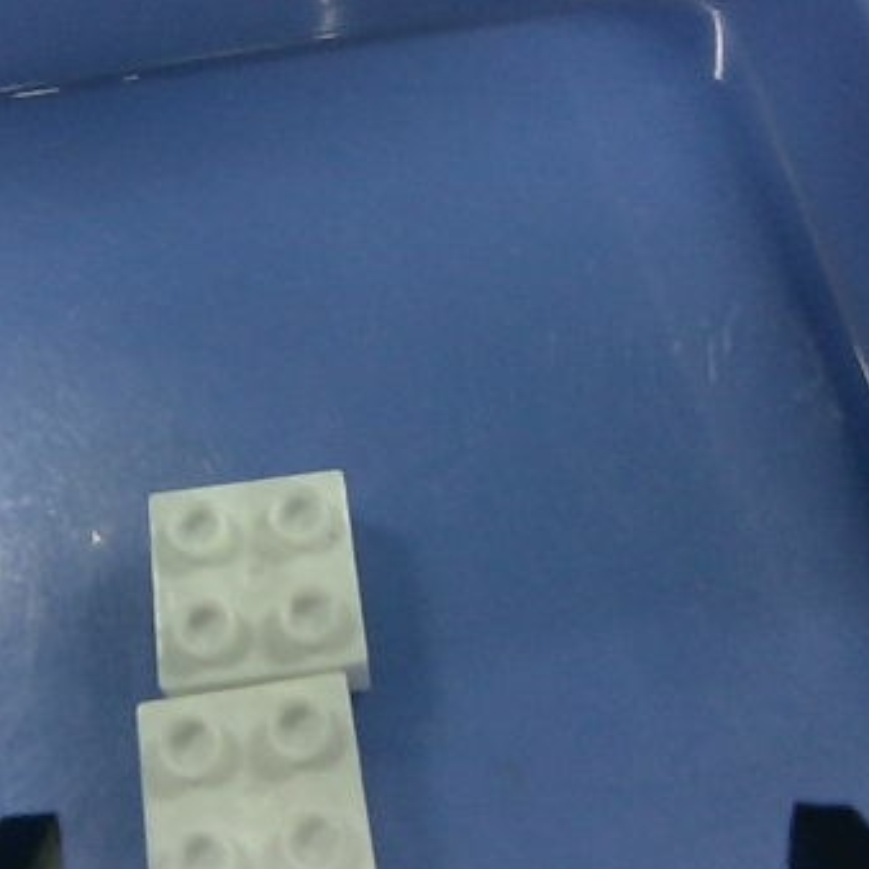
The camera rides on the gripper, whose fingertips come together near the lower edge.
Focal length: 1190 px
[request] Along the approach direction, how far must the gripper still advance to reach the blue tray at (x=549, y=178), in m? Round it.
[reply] 0.09 m
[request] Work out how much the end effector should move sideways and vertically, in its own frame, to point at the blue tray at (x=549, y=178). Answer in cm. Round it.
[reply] Right: 3 cm, up: 10 cm
